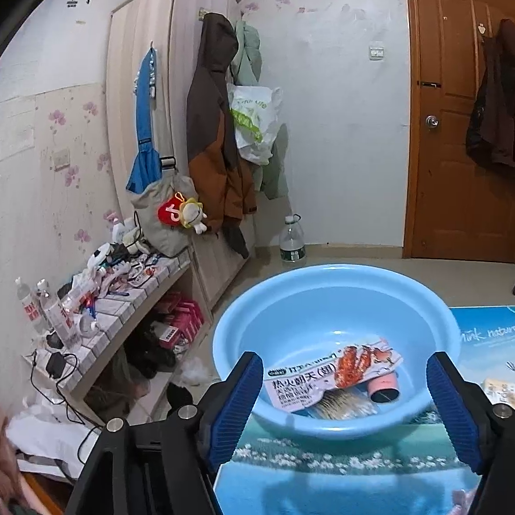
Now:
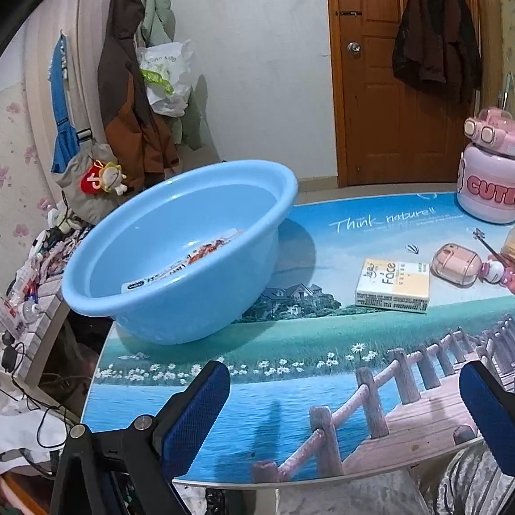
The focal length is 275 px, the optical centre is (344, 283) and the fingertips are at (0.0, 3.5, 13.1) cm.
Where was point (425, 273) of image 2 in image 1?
out of view
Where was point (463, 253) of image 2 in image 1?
out of view
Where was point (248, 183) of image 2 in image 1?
[400, 299]
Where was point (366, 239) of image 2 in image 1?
[476, 353]
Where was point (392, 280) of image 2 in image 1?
[507, 399]
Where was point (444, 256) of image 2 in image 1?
out of view
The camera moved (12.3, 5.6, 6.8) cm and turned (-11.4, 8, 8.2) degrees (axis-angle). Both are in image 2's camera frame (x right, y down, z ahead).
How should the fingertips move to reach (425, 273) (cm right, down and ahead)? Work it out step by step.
Match in image 1: out of view, so can't triangulate
Depth ≈ 24.3 cm
Right of the camera ≈ 7.4 cm
Down from the camera ≈ -0.9 cm
Offset = (right, down, depth) - fingertips = (7.4, -0.9, 24.3) - (0.0, 3.5, 13.1) = (7.4, -4.4, 11.2) cm
Would closing now pinch that exact spot? no
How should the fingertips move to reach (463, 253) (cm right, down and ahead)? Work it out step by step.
Match in image 1: out of view, so can't triangulate
Depth ≈ 25.7 cm
Right of the camera ≈ 12.0 cm
Down from the camera ≈ -3.0 cm
Offset = (right, down, depth) - fingertips = (12.0, -3.0, 25.7) - (0.0, 3.5, 13.1) = (12.0, -6.5, 12.6) cm
Would closing now pinch that exact spot? no
